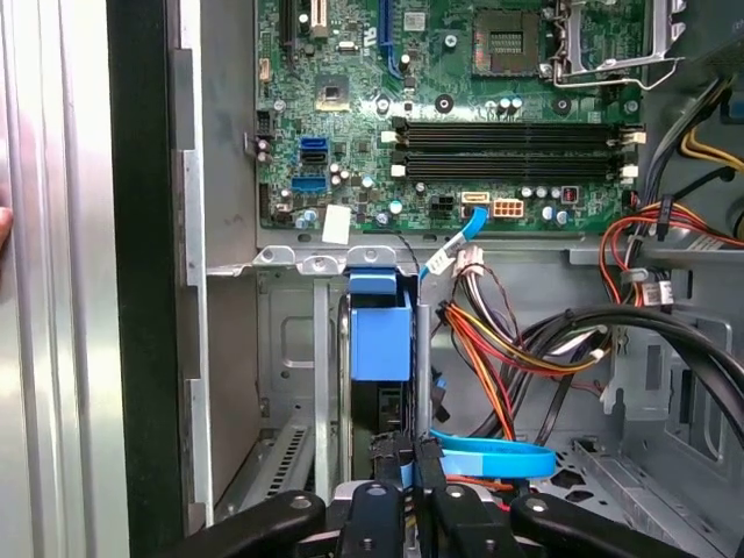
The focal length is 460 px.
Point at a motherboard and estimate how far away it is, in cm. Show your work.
Position in the image: (412, 113)
Edges: (257, 114), (641, 117)
Apparent size = √((641 − 257)² + (117 − 114)²) = 384 px
True size ≈ 24.6 cm
Distance from the camera = focal length × true size / apparent size = 460 × 24.6 / 384 = 29.5 cm
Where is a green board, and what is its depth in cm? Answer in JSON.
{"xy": [344, 61], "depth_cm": 29.5}
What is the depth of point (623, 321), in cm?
24.3
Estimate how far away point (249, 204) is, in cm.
29.2
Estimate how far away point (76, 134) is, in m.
0.319
